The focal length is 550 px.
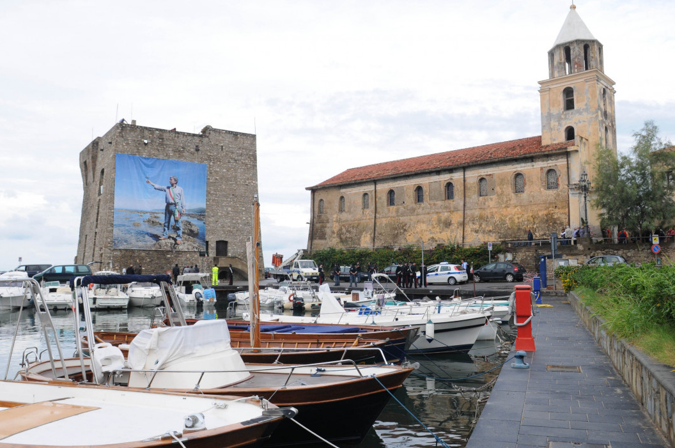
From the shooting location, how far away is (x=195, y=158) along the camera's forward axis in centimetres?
4392

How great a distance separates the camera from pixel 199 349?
741 cm

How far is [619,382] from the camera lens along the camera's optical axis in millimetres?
7296

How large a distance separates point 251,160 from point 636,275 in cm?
4104

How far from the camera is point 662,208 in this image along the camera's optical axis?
108 feet

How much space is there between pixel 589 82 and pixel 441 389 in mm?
31154

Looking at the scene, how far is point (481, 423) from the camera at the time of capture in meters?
5.70

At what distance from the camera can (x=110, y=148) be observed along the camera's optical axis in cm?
4178

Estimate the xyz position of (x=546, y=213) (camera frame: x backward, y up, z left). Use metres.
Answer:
(-35.55, 0.70, -13.46)

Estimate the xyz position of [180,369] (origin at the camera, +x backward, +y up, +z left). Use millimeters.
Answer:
(-7267, -1902, 2058)

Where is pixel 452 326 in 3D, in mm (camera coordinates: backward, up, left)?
(-15029, -2802, -3121)

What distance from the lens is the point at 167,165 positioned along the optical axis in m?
42.1

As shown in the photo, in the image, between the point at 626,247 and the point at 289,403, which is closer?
the point at 289,403

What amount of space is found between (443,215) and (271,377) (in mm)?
33896

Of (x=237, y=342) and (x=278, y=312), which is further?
(x=278, y=312)

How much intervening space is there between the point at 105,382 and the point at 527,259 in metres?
29.8

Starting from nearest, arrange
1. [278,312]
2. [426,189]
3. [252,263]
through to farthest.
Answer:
[252,263], [278,312], [426,189]

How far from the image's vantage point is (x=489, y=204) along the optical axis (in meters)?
38.4

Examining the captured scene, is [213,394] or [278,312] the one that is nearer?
[213,394]

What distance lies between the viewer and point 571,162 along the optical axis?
34719 mm

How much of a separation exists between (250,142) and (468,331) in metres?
35.4

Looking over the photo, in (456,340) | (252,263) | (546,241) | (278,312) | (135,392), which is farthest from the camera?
(546,241)

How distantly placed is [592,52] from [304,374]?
35932 mm
